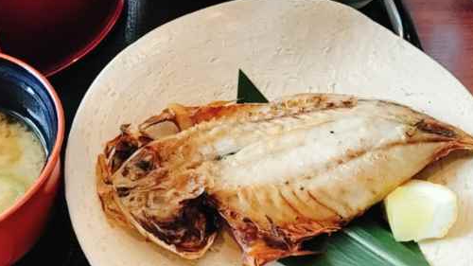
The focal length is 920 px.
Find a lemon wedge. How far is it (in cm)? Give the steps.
Position in the image: (421, 210)
Edge pixels: (386, 214), (458, 206)
Size in pixels = √((458 - 386)² + (214 - 206)²) = 72 px
Physical size ≈ 3.6 cm
Depth = focal length × physical size / size in pixels = 920 × 3.6 / 72 = 46.0 cm
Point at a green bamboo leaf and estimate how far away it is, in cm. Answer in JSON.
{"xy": [361, 251], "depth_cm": 45.9}
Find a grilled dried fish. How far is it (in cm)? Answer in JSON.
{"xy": [271, 169], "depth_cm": 46.4}
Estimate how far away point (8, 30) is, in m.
0.518
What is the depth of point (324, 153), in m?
0.469
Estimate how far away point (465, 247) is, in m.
0.449
